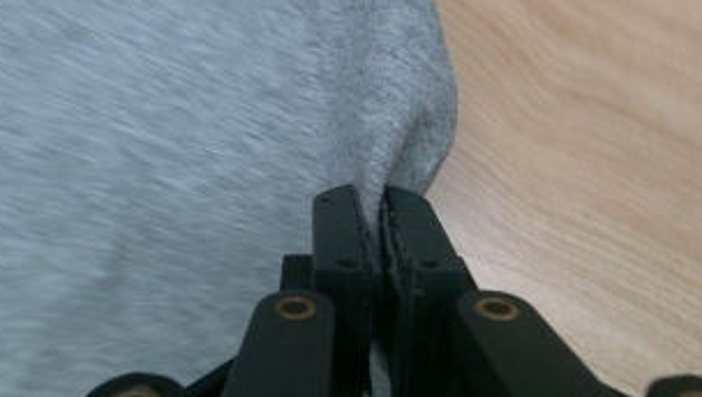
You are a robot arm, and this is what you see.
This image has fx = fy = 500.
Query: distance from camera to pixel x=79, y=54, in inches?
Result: 5.2 inches.
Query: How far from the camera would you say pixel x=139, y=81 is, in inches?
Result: It's roughly 5.3 inches from the lens.
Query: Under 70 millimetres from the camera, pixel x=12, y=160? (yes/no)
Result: No
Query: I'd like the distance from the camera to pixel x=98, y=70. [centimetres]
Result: It's 13.2 centimetres away.
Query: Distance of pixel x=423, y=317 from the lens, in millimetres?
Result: Maybe 76 millimetres.
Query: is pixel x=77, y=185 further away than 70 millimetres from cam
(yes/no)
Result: Yes
